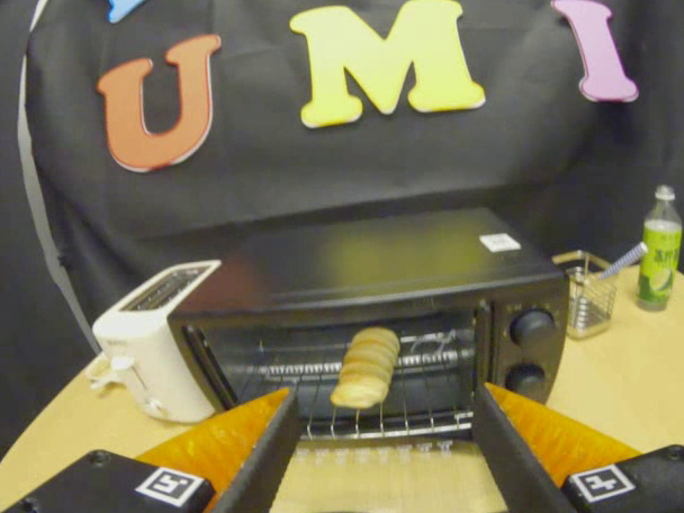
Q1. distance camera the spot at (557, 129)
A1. Depth: 22.2 in.

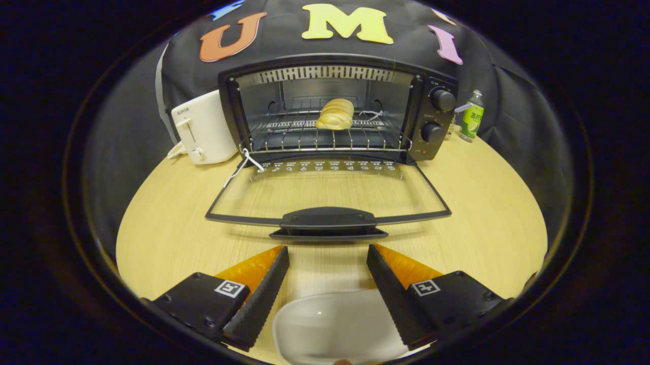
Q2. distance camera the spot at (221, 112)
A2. Depth: 8.1 in.

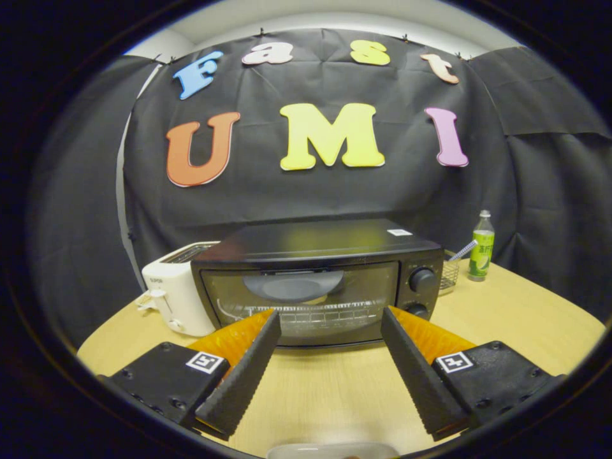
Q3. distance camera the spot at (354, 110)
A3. Depth: 25.0 in.

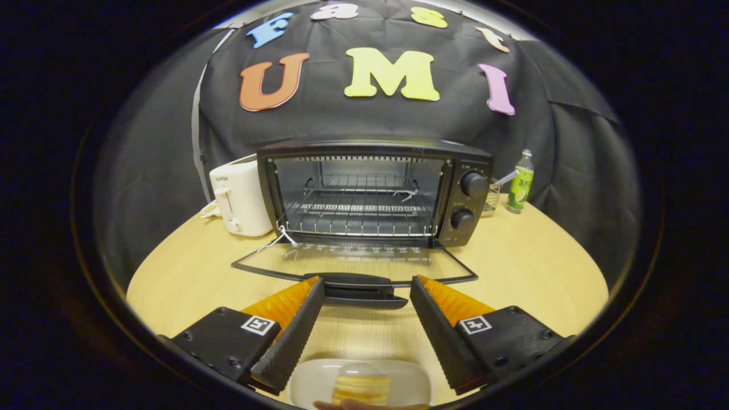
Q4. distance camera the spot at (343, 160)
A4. Depth: 8.3 in.

